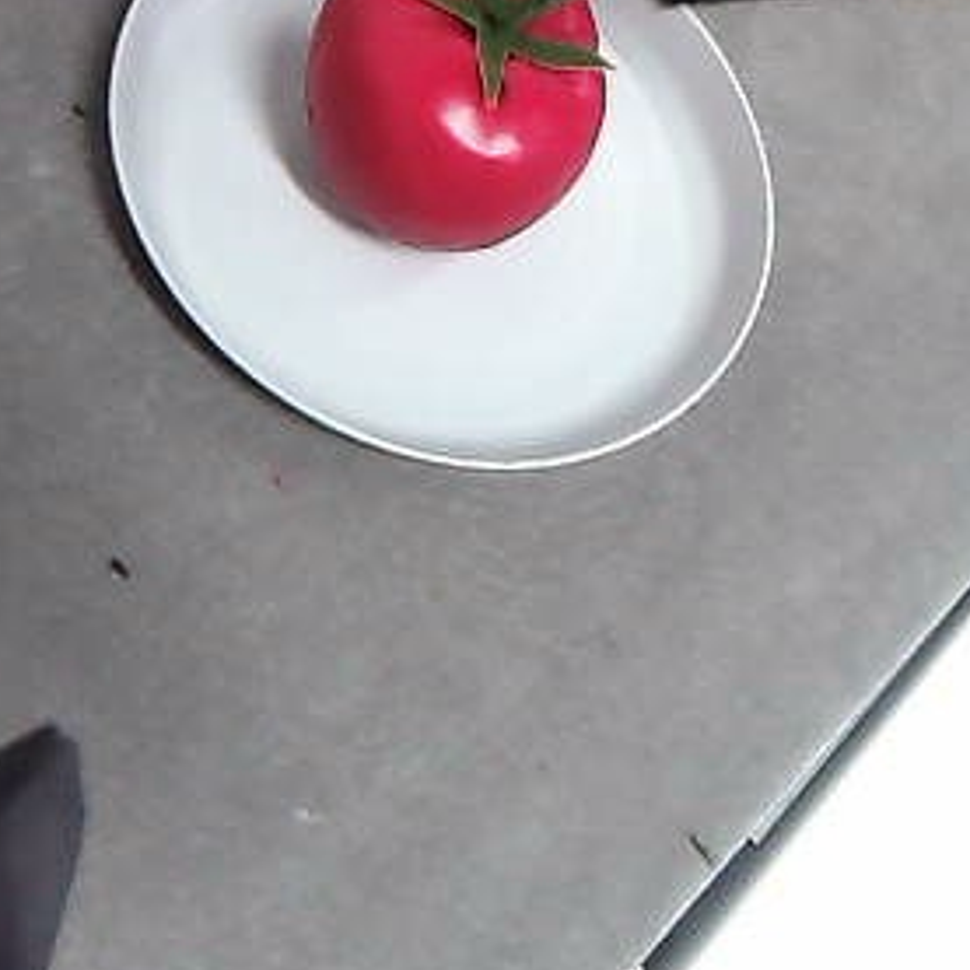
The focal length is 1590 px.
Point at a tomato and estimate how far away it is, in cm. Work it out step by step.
Pixel: (456, 89)
Edges: (309, 78), (604, 78)
Size in pixels = 604 - 309 = 295 px
Real size ≈ 7.6 cm
Depth = focal length · real size / size in pixels = 1590 · 7.6 / 295 = 41.0 cm
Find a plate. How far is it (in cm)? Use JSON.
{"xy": [551, 344], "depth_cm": 44.1}
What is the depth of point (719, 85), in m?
0.483
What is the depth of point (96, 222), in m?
0.405
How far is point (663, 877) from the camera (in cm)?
39.8
